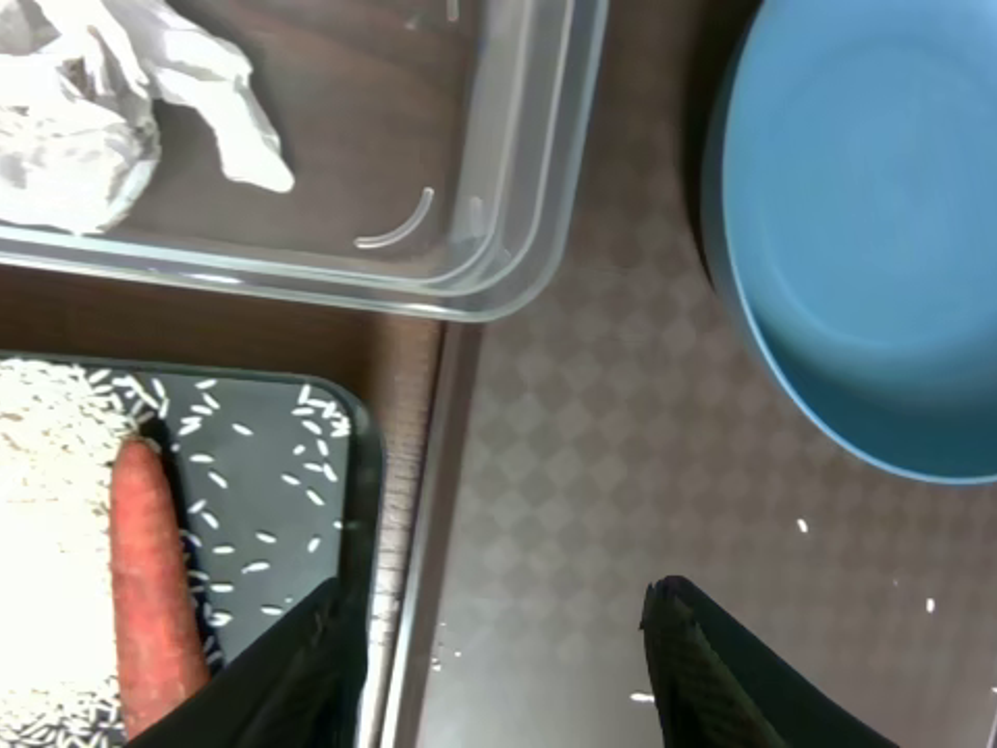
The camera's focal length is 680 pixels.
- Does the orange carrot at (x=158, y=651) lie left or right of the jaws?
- left
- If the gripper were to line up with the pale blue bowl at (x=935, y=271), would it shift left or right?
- right
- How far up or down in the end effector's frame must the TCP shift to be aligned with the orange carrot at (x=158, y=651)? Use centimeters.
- down by 9.2 centimetres
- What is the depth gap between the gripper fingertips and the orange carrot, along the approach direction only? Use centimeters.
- 7.4 centimetres
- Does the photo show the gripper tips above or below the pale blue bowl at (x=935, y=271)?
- below
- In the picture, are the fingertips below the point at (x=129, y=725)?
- no
